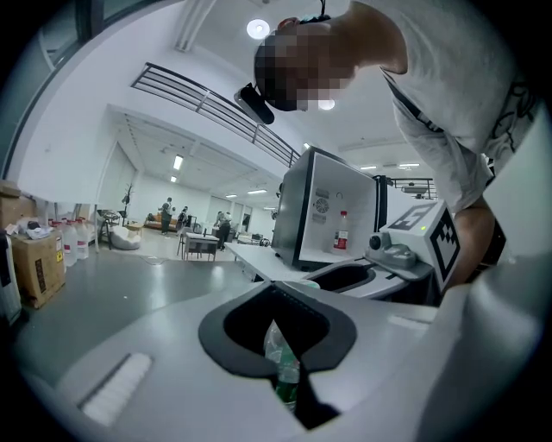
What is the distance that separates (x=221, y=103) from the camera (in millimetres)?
2441

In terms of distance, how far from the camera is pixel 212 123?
2.256m

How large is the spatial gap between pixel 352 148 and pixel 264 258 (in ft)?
25.700

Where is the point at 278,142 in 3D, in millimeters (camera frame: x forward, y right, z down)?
(3880, 185, -2425)

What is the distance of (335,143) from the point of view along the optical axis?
5909 mm

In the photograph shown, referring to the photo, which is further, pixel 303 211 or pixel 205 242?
pixel 205 242

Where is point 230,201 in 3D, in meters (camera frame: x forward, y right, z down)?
(6.404, -2.121, -0.810)

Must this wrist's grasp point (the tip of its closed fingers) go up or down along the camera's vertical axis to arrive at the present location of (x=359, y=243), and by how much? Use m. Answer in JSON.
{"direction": "down", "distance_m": 0.080}

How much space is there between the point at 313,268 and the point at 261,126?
13.485 ft

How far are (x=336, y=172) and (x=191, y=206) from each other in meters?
6.960

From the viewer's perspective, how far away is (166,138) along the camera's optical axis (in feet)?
8.175

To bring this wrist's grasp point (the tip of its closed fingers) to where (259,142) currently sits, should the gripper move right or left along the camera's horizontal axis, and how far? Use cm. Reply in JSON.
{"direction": "left", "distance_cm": 37.7}

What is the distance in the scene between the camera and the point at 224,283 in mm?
1741

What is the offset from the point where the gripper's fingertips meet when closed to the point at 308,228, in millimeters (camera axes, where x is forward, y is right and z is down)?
(584, 188, 6)

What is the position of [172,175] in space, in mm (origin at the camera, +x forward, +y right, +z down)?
(4962, -4561, -1919)

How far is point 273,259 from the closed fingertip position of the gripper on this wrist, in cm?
48.4

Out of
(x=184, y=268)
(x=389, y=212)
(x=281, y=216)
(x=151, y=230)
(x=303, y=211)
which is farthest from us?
(x=151, y=230)

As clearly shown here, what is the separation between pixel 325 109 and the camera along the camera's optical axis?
3465 mm

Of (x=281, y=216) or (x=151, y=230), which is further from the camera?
(x=151, y=230)

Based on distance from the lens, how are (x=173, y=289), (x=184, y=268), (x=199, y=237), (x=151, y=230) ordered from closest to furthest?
1. (x=173, y=289)
2. (x=184, y=268)
3. (x=199, y=237)
4. (x=151, y=230)

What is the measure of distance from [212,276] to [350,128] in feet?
23.714

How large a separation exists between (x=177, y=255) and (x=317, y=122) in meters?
7.138

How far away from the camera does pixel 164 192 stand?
17.404ft

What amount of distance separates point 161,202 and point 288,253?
735.3cm

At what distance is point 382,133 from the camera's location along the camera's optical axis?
165.25 inches

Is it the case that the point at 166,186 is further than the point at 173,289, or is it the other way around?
the point at 166,186

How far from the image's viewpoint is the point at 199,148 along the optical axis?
2.923 m
